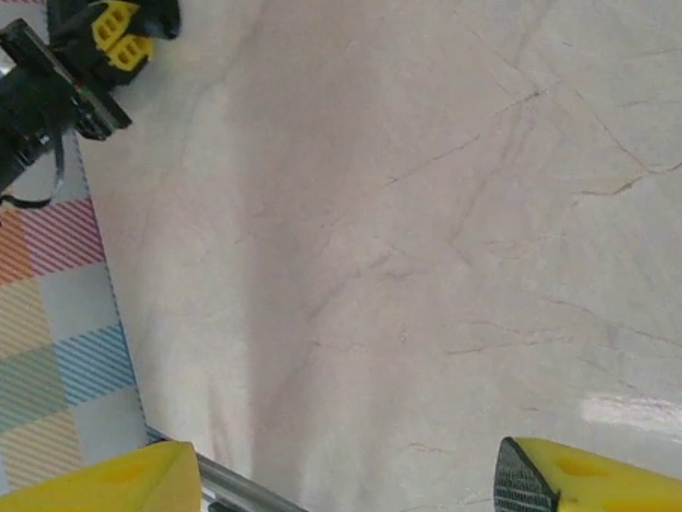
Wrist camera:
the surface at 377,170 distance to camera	33.3 cm
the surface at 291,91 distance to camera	37.6 cm
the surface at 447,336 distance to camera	32.2 cm
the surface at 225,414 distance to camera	57.4 cm
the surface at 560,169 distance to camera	24.9 cm
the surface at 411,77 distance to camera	29.8 cm
